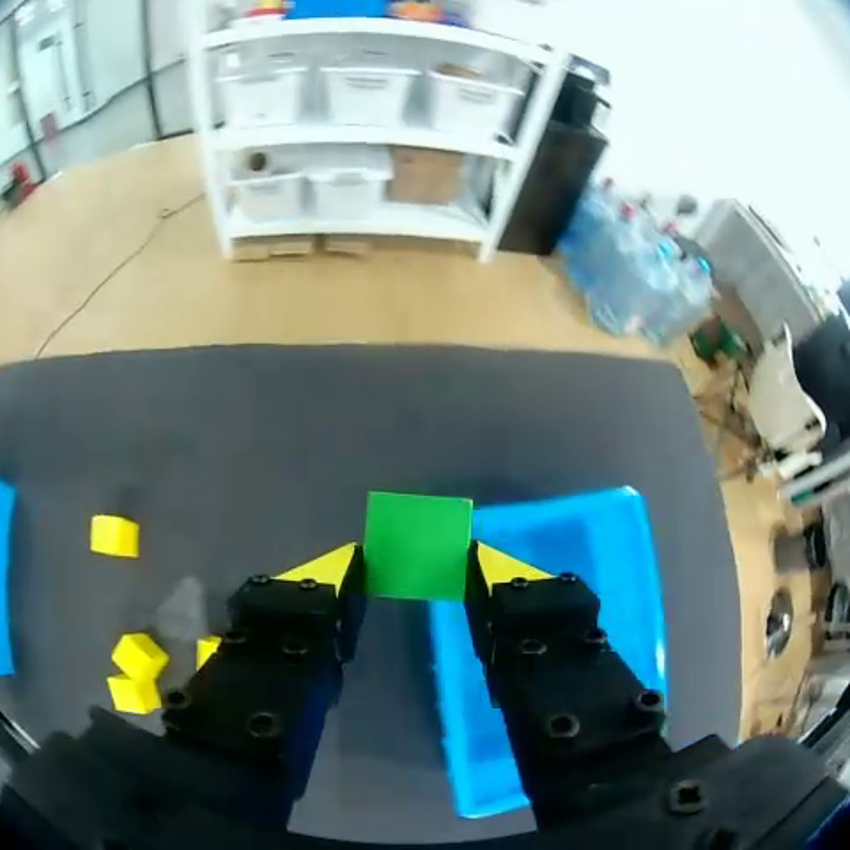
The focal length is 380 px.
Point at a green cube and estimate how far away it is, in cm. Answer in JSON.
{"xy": [420, 546], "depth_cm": 12.0}
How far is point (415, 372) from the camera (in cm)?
35.7
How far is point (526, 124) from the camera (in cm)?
96.4
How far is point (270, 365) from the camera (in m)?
0.335
